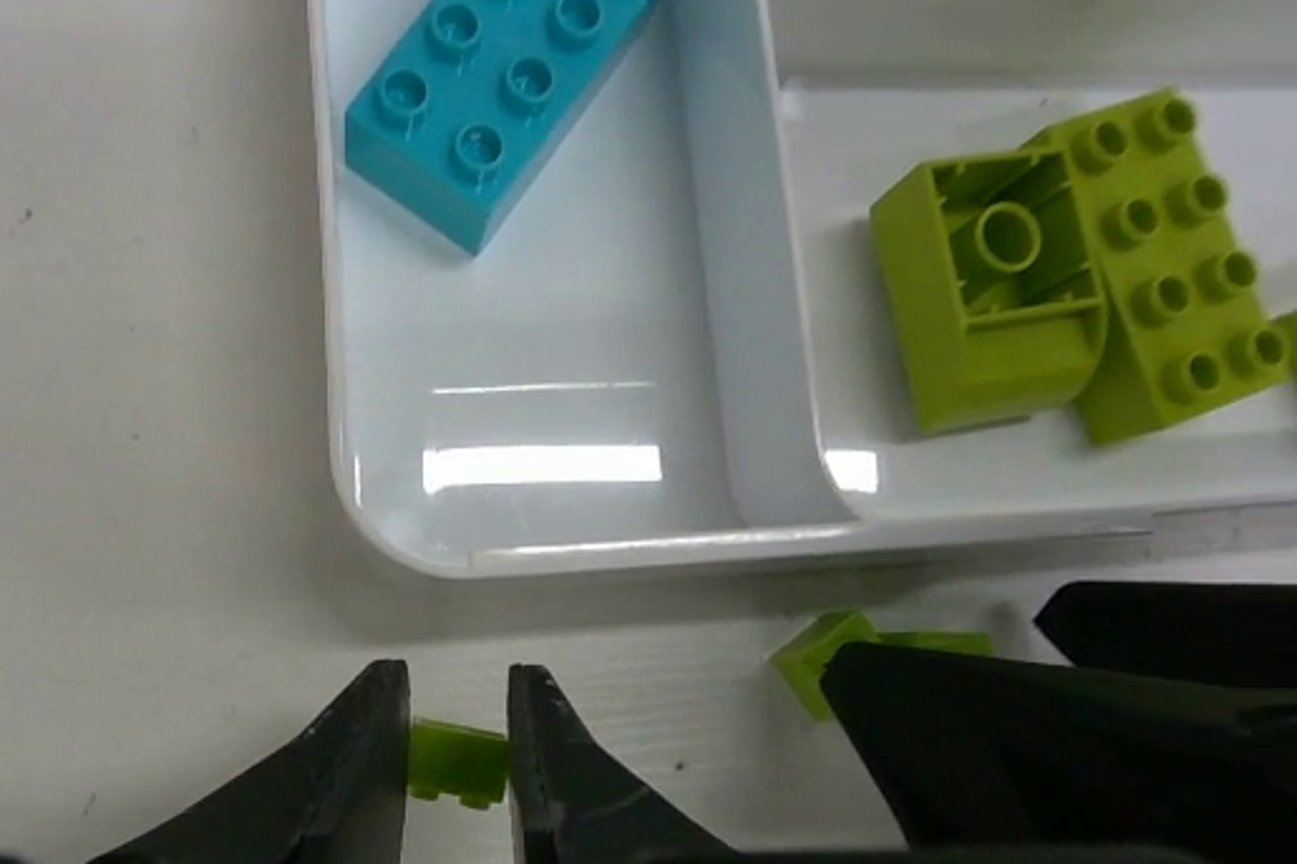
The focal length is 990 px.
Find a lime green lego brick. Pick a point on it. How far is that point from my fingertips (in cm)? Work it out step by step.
Where the fingertips would meet: at (472, 686), depth ≈ 14.9 cm
Lime green lego brick: at (996, 298), depth ≈ 19.0 cm
Forward = object depth - fingertip depth = 19.0 - 14.9 = 4.1 cm
Right of the fingertips ≈ 10.0 cm
Down from the fingertips ≈ -7.1 cm
Straight-line distance = √(forward² + right² + down²) = √(4.1² + 10.0² + (-7.1)²) = 12.9 cm
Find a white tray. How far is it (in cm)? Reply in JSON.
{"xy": [525, 394], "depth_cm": 19.0}
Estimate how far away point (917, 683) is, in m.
0.151
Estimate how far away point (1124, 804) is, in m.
0.120
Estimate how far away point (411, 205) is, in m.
0.186
